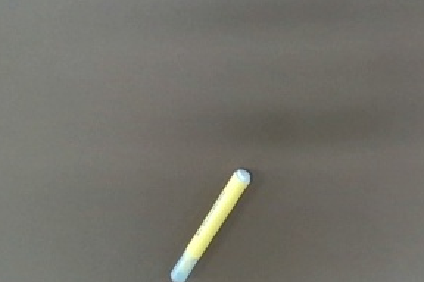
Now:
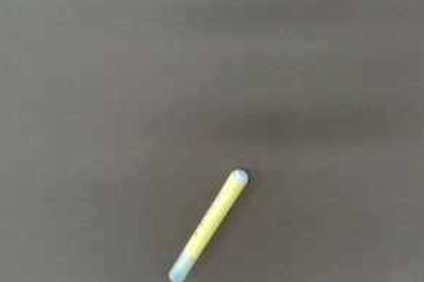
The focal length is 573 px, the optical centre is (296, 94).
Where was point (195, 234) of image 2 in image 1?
[196, 234]
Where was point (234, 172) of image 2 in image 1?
[237, 173]
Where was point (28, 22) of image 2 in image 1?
[31, 22]
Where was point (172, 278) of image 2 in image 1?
[174, 278]
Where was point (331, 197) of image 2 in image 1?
[333, 198]
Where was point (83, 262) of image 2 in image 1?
[84, 262]
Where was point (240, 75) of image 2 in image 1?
[243, 76]
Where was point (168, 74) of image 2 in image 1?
[171, 74]
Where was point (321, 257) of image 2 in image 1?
[323, 258]
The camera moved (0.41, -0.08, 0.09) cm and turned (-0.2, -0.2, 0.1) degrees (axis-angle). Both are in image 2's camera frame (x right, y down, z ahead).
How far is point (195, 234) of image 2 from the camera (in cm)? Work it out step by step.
In image 1: (196, 234)
Lens distortion: small
With the camera's turn undone = (196, 234) rotated by (0.2, 0.2, -0.1) degrees = (198, 232)
Parallax in x = 198 - 195 = 3 px, too small to triangulate
Depth ≈ 51.4 cm
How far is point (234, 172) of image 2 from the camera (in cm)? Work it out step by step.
In image 1: (237, 173)
Lens distortion: small
With the camera's turn undone = (237, 173) rotated by (0.2, 0.2, -0.1) degrees = (239, 171)
Parallax in x = 239 - 234 = 5 px, too small to triangulate
Depth ≈ 49.2 cm
